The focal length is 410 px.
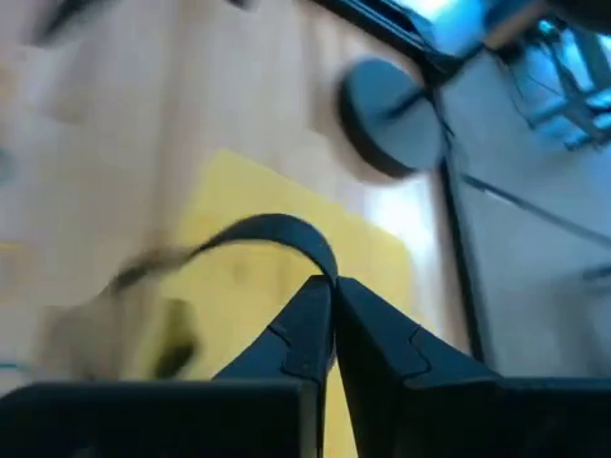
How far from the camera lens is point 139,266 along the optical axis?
284 millimetres

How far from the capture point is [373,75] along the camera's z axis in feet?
1.59

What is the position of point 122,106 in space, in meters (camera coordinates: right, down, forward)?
(-0.141, -0.095, 0.317)

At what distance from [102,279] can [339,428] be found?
0.21 m

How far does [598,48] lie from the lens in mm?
2902

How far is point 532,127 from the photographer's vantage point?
3124 mm

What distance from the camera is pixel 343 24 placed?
53.2cm

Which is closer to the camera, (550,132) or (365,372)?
(365,372)

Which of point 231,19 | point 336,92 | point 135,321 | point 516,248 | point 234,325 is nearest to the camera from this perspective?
point 135,321

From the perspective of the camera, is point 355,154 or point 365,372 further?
point 355,154

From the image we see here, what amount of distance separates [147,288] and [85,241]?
0.05 meters

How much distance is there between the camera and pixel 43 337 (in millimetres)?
239

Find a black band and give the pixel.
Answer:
(264, 234)

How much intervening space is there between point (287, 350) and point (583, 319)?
3080mm

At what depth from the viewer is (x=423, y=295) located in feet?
1.46

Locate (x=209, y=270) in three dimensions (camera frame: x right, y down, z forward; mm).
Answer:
(-73, 31, 313)

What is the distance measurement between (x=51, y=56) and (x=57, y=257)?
153 millimetres

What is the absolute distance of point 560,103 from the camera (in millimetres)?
3081
